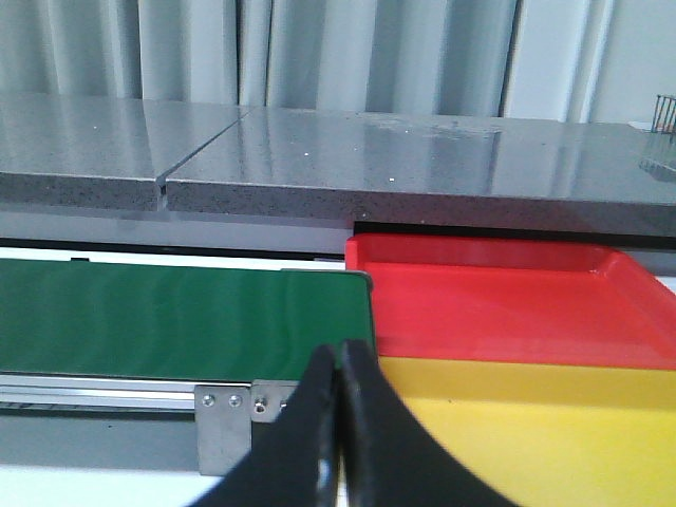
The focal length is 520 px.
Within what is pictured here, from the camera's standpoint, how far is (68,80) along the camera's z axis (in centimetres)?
120.4

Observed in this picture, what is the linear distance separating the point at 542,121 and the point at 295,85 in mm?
555

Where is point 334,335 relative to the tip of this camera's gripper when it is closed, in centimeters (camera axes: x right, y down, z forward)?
(-0.3, 3.3, 24.0)

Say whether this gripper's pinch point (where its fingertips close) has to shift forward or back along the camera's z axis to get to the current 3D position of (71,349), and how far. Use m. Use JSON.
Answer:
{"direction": "forward", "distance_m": 0.213}

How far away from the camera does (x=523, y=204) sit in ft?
1.922

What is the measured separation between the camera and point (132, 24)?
3.826ft

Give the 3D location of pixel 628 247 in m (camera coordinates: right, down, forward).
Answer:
(0.345, 0.008, 0.616)

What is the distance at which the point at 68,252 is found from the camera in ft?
2.055

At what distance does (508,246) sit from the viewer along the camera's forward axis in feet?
2.004

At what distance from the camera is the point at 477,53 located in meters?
1.177

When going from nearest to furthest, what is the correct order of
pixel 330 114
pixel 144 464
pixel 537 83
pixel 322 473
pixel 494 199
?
pixel 322 473 → pixel 144 464 → pixel 494 199 → pixel 330 114 → pixel 537 83

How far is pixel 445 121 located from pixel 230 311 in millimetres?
813

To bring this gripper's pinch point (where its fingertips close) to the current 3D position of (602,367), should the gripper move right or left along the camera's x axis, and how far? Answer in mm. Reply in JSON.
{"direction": "right", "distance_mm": 199}

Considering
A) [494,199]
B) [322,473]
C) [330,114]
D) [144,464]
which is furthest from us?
[330,114]

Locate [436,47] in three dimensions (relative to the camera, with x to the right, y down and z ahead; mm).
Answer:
(226, -430, 1159)

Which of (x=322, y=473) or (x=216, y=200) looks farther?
(x=216, y=200)

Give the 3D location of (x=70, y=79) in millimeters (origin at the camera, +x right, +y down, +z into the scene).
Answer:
(-607, -370, 1204)

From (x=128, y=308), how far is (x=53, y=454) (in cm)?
10.3

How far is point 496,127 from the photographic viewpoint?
103.3cm

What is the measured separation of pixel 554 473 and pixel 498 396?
0.234ft

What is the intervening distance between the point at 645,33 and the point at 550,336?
952 millimetres

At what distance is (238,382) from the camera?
30.7cm

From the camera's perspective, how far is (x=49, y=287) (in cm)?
40.2

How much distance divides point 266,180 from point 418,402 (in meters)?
0.324

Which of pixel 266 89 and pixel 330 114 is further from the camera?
pixel 266 89

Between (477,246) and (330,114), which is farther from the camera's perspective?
(330,114)

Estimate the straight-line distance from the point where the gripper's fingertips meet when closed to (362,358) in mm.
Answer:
17
